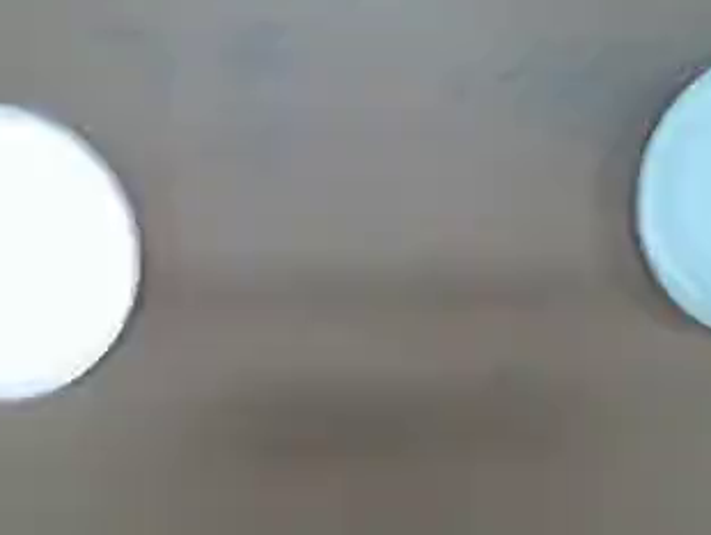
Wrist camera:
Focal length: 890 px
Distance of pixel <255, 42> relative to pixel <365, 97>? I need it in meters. 0.076 m
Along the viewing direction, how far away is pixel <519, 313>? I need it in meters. 0.576 m
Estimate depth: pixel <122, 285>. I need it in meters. 0.555 m
